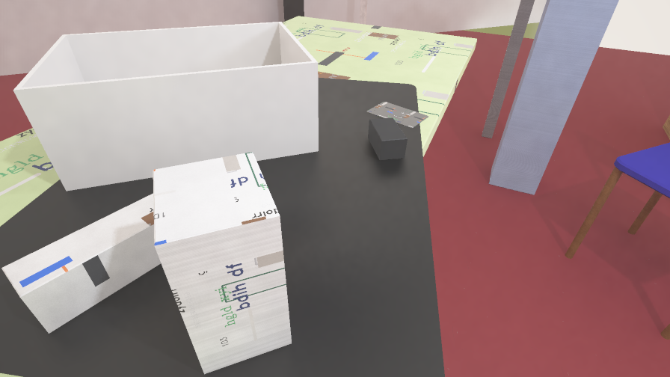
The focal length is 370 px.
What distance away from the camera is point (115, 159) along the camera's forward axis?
1.375 ft

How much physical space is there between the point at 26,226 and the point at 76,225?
0.161ft

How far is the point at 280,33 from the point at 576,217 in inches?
66.21

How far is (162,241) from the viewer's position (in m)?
0.18

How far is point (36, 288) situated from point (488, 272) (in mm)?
1440

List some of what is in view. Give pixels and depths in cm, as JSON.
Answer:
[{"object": "card", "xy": [398, 114], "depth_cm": 59.6}, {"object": "box", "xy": [223, 257], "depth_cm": 20.4}]

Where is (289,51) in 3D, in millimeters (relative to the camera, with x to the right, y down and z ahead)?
(-67, -200, 543)

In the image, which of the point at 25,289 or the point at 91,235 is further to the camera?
the point at 91,235

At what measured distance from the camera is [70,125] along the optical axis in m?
0.38

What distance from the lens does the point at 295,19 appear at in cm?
109.4

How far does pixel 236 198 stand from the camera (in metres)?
0.21

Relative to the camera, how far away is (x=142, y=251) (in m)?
0.32

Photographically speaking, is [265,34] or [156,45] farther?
[265,34]

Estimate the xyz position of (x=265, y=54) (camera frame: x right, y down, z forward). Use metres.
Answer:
(-0.112, -0.215, 0.597)

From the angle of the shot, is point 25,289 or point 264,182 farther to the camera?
point 25,289

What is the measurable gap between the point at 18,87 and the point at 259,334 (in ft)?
1.10

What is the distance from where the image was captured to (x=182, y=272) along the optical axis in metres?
0.20

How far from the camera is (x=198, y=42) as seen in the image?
0.55 metres
